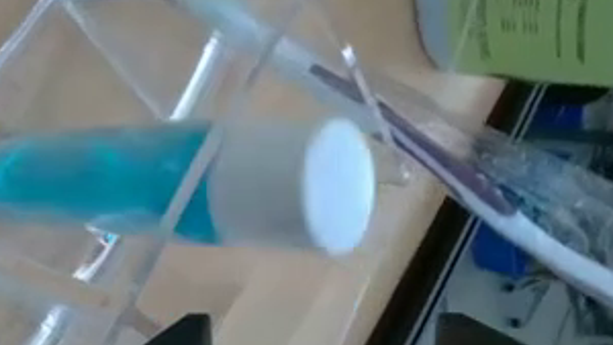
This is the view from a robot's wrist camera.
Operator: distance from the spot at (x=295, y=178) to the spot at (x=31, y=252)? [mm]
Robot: 98mm
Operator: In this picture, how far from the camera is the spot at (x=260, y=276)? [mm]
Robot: 259mm
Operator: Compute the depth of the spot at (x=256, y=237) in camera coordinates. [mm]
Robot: 110mm
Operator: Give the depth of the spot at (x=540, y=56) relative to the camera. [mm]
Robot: 323mm
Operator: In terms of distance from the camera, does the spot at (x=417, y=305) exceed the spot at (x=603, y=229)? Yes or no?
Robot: yes
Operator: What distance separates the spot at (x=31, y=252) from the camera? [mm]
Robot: 169mm
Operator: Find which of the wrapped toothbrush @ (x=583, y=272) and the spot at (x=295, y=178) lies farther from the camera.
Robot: the wrapped toothbrush @ (x=583, y=272)
